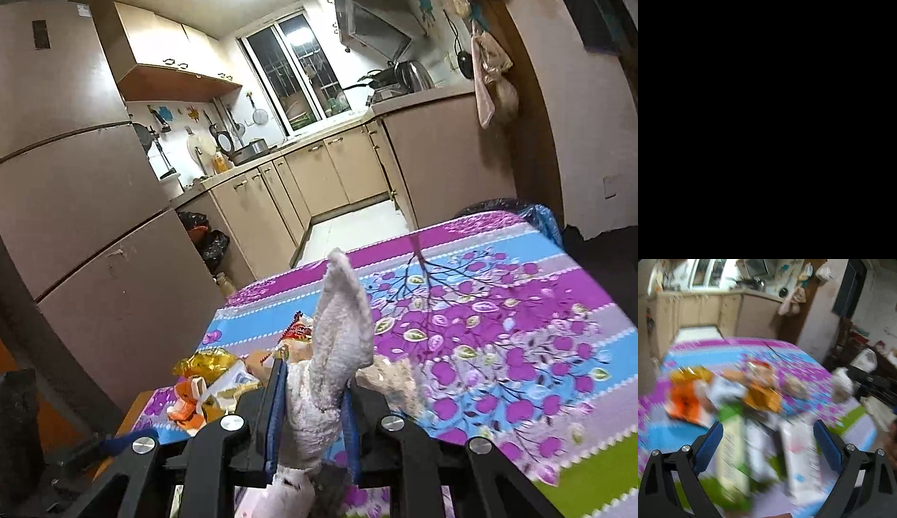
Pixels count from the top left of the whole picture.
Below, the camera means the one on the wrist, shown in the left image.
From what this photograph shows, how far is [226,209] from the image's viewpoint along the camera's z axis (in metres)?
1.386

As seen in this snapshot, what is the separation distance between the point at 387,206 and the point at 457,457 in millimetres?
2603

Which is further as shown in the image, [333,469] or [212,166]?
[212,166]

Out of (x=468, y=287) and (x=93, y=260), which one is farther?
(x=93, y=260)

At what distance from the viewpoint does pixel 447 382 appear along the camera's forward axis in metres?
0.225

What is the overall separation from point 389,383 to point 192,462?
18.4 cm

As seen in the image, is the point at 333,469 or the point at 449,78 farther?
the point at 449,78

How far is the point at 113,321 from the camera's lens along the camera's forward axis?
1.877 ft

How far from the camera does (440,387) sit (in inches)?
8.77

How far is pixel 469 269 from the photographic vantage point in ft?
1.165

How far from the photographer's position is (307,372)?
110 millimetres

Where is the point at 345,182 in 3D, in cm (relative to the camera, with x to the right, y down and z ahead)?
(24.8, -72.3, 271.6)

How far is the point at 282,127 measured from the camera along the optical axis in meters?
2.987

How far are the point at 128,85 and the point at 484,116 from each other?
1.904m

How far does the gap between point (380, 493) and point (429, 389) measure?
103 mm

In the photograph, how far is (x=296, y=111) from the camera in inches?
116.14

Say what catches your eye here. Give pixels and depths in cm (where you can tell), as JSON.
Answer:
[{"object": "yellow foil wrapper", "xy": [205, 362], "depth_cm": 33.2}, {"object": "flowered cloth", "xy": [528, 339], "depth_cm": 21.9}, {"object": "orange wrapper", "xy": [183, 404], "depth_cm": 31.4}, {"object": "fridge", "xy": [51, 157]}, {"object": "crumpled white paper towel", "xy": [336, 328], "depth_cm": 9.6}]

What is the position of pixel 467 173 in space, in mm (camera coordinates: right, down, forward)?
(629, -377, 1106)
